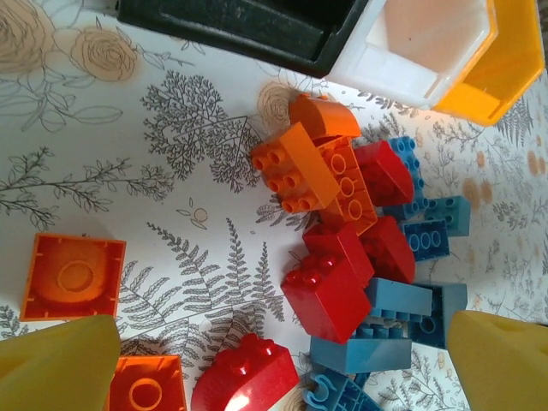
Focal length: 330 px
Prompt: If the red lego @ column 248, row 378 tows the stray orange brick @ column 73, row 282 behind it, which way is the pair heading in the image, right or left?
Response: Right.

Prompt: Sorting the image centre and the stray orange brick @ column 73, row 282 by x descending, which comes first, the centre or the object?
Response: The centre.

